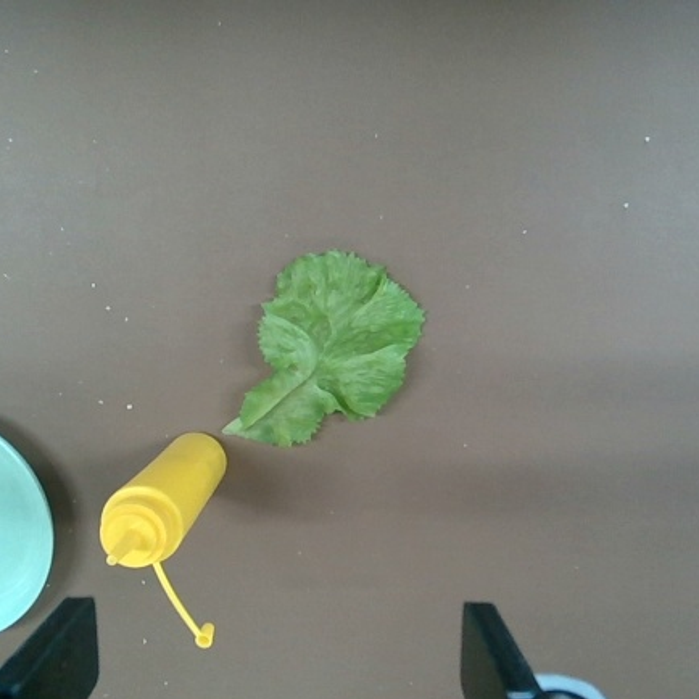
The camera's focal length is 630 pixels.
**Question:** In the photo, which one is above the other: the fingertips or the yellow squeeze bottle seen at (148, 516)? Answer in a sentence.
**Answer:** In the photo, the yellow squeeze bottle seen at (148, 516) is above the fingertips.

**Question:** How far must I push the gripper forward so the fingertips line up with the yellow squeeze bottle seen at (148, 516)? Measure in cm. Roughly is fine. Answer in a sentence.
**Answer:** Projected onto the approach axis, the distance from the fingertips to the yellow squeeze bottle seen at (148, 516) comes to 18 centimeters.

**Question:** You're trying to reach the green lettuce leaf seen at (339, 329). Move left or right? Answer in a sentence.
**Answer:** The lateral correction needed for the green lettuce leaf seen at (339, 329) is to the right.

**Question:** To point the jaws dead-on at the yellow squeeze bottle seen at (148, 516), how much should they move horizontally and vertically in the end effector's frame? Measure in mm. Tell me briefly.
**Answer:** You'd move 85 millimeters left and 31 millimeters down.

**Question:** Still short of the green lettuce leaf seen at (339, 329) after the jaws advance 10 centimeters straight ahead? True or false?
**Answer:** True.

